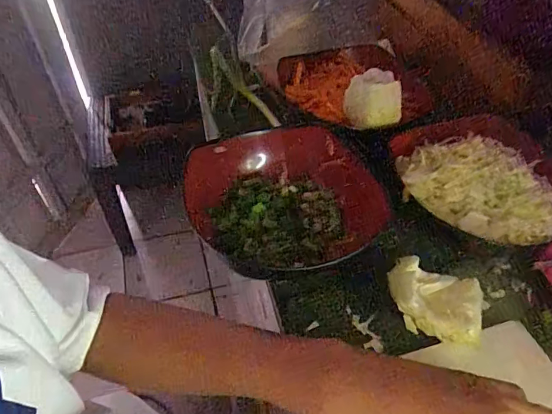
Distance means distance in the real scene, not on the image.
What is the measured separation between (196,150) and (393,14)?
51.3 cm

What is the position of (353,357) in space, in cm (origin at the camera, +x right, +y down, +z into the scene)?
(4.9, 9.6, 27.7)

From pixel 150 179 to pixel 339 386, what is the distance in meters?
0.255

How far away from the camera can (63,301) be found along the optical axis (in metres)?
0.295

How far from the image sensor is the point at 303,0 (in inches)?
24.35

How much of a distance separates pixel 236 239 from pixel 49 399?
20.2 cm

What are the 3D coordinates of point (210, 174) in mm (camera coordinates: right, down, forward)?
(-68, -34, 451)

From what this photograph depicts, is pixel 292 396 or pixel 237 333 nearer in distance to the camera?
pixel 292 396

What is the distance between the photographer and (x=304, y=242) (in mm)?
430

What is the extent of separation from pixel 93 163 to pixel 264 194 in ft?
0.542

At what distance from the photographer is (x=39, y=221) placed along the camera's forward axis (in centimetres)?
40.7

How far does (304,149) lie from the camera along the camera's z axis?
0.460 metres

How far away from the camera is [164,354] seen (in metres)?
0.296

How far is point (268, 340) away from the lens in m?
0.297

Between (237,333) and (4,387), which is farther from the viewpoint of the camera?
(237,333)

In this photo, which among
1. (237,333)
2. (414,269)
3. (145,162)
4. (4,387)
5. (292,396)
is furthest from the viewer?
(145,162)

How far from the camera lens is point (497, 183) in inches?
16.18

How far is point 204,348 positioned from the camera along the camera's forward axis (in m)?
0.296

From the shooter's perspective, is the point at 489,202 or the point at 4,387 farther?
the point at 489,202

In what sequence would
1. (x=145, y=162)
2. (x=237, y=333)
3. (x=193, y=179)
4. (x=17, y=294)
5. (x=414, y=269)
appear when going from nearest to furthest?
(x=17, y=294), (x=237, y=333), (x=414, y=269), (x=145, y=162), (x=193, y=179)

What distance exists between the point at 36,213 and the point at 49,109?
127mm

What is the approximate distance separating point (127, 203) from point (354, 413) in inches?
11.13

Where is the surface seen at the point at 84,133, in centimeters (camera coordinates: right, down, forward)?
(-15.3, -5.9, 34.5)
